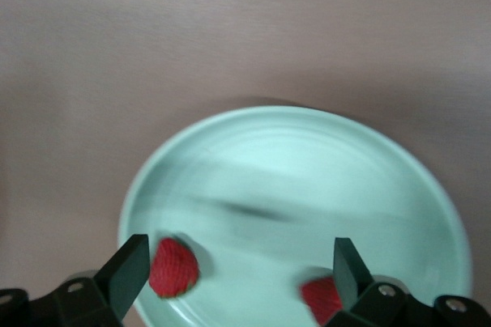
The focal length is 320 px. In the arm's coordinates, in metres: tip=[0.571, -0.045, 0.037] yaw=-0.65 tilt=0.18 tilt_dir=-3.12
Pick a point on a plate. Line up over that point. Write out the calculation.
Plate: pixel (308, 165)
Where the gripper would land: (253, 221)
Offset right in the picture ≈ 0.034 m
Offset up in the picture ≈ 0.040 m
Picture right, in the arm's axes = (cos(yaw), sin(yaw)) = (cos(-0.65), sin(-0.65)) = (0.796, -0.605)
Picture up, in the arm's axes = (-sin(yaw), cos(yaw)) = (0.605, 0.796)
Move = offset right × picture right + offset up × picture up = 0.034 × (0.796, -0.605) + 0.040 × (0.605, 0.796) = (0.051, 0.011) m
New position = tip + move = (0.571, -0.045) + (0.051, 0.011) = (0.622, -0.034) m
Length of the move = √(0.051² + 0.011²) = 0.052 m
Already lined up (within 0.02 m)? 0.052 ≥ 0.02, so no
